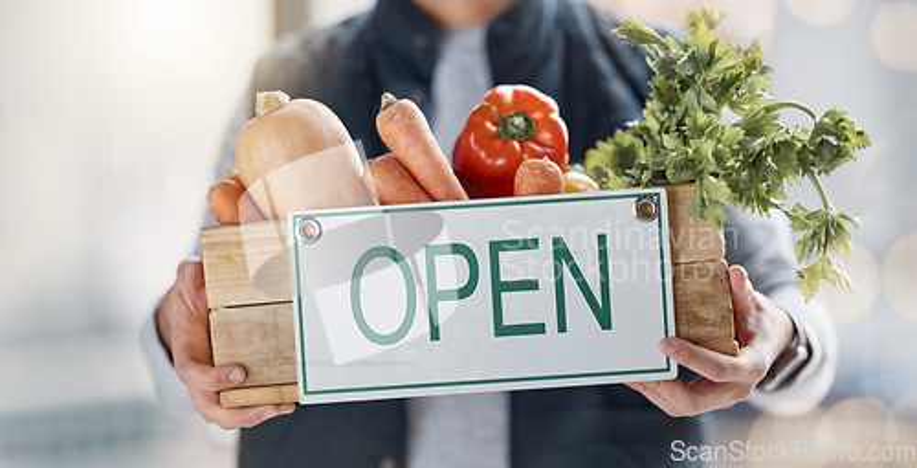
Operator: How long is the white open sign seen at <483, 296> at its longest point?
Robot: 28.6 cm.
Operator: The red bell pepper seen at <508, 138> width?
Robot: 8.9 cm.
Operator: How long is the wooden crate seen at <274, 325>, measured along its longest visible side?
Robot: 39.3 cm.
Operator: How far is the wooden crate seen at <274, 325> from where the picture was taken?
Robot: 96.9 cm.
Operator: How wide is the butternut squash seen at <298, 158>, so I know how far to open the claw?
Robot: 11.1 cm.
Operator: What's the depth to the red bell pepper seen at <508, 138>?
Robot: 100.9 cm.
